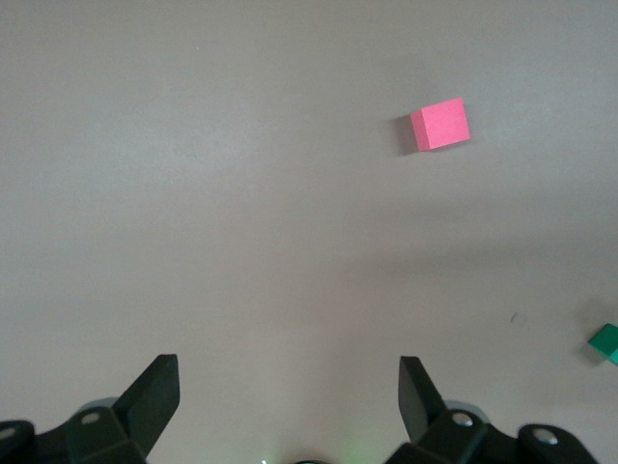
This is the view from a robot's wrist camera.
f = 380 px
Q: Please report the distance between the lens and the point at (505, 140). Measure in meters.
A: 0.59
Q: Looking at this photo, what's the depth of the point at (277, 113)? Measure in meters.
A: 0.58
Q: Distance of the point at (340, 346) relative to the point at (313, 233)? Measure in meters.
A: 0.20
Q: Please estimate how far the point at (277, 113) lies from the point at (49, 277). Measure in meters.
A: 0.47
